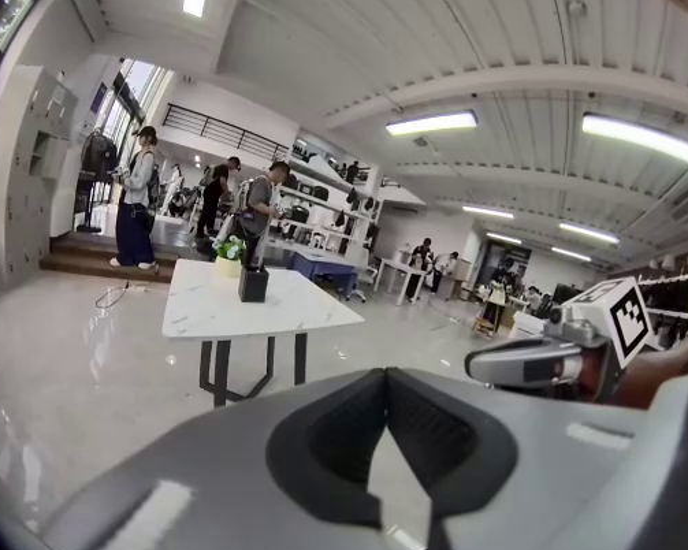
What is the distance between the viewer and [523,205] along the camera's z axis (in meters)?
3.464

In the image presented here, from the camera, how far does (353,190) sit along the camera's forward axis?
11.119 feet

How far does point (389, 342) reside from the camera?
7.749 feet

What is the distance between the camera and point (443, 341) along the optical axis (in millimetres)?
2698

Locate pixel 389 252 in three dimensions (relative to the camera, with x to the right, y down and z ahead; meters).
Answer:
(1.297, -0.657, 5.823)

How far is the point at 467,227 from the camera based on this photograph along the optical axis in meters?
4.664

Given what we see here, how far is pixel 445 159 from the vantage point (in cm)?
292.3

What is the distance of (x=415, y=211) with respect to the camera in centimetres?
549.4

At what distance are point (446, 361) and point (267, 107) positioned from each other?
174.99 inches

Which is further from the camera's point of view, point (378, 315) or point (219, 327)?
point (378, 315)

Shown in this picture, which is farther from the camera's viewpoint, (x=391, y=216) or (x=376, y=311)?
(x=391, y=216)

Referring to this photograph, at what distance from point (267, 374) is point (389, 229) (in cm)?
529.7

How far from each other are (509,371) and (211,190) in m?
4.142

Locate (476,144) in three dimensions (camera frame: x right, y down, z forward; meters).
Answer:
(1.884, -1.940, 2.313)

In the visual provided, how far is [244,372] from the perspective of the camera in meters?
1.326

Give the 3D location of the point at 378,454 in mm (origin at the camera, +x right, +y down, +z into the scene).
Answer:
(170, 1097, 1013)

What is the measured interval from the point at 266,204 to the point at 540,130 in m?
3.280

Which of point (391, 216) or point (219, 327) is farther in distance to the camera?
point (391, 216)

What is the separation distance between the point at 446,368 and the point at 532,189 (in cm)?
354.8

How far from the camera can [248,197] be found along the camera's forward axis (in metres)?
2.104

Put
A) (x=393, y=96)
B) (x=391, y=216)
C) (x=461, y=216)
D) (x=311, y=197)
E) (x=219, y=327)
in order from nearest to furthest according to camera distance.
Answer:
(x=219, y=327)
(x=393, y=96)
(x=311, y=197)
(x=461, y=216)
(x=391, y=216)

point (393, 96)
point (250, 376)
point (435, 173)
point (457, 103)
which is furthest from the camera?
point (435, 173)

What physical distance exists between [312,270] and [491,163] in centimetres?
329.7
